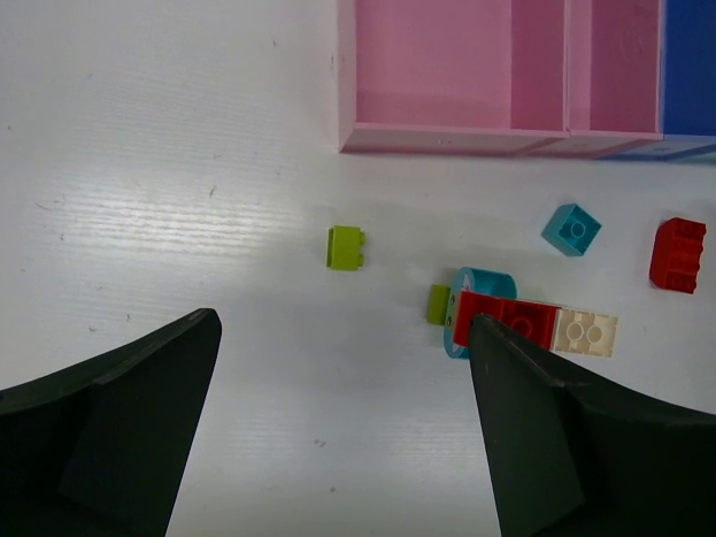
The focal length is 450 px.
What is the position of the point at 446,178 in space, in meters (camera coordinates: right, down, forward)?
(0.072, -0.073, 0.367)

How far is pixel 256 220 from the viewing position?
1.120ft

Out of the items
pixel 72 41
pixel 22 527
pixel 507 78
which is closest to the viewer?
pixel 22 527

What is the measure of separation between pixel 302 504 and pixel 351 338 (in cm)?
13.8

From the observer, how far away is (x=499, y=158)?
37.5 cm

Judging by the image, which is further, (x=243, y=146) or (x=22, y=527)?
(x=243, y=146)

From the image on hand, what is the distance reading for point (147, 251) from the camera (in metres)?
0.328

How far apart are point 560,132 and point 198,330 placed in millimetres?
277

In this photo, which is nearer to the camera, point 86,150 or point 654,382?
point 86,150

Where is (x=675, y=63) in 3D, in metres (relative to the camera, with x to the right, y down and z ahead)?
(0.275, -0.177, 0.389)

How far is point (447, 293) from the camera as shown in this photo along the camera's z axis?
0.364 m

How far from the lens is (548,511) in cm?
8.6

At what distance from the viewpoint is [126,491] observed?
0.297ft

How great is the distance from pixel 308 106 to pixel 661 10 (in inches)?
10.27

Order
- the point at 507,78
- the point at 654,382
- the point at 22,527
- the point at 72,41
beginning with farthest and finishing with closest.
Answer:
the point at 654,382
the point at 507,78
the point at 72,41
the point at 22,527

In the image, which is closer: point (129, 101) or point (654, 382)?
point (129, 101)

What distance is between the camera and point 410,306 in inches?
14.41

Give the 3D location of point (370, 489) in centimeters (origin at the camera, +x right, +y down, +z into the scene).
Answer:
(1.0, 18.0, 36.6)

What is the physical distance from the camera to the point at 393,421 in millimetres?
367

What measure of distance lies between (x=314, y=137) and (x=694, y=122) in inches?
12.34

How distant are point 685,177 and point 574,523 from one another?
1.444 ft

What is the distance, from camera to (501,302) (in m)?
0.253

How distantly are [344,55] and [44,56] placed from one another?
209 mm
